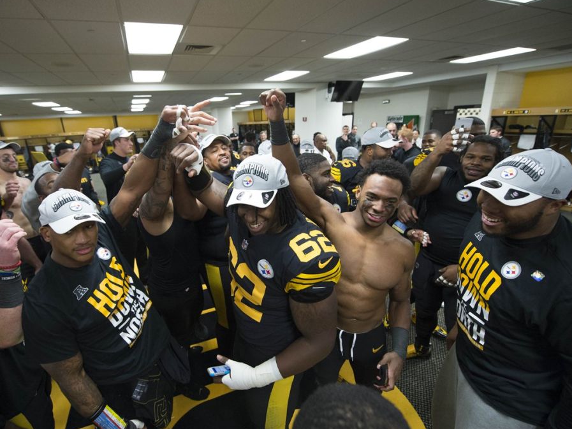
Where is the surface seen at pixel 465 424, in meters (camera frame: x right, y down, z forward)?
(0.94, 1.12, 1.79)

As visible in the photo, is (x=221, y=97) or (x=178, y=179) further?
(x=221, y=97)

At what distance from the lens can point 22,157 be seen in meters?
12.4

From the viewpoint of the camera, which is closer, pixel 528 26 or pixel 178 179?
pixel 178 179

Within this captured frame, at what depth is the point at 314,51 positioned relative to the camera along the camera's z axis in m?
6.20

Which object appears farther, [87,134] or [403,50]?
[403,50]

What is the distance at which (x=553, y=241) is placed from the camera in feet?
5.01

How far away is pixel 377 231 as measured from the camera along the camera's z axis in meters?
2.20

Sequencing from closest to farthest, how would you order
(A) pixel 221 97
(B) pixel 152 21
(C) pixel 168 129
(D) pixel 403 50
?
(C) pixel 168 129 < (B) pixel 152 21 < (D) pixel 403 50 < (A) pixel 221 97

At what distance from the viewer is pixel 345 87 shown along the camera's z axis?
1069cm

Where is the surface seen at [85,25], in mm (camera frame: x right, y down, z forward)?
(-2662, -2494, 3636)

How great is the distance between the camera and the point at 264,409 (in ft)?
6.21

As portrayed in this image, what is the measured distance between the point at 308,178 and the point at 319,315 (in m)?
1.50

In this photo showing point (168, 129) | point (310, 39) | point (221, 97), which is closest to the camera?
point (168, 129)

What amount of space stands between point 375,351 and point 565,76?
37.1ft

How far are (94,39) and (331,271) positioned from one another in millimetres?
5038

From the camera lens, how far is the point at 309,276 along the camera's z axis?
1576 mm

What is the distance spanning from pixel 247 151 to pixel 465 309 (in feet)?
15.7

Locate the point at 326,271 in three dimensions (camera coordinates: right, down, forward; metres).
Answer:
(0.19, 0.30, 1.61)

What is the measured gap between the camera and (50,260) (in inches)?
58.5

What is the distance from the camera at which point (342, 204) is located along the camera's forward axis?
3285 mm

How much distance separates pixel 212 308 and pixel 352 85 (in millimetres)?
9513

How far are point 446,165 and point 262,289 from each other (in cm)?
266
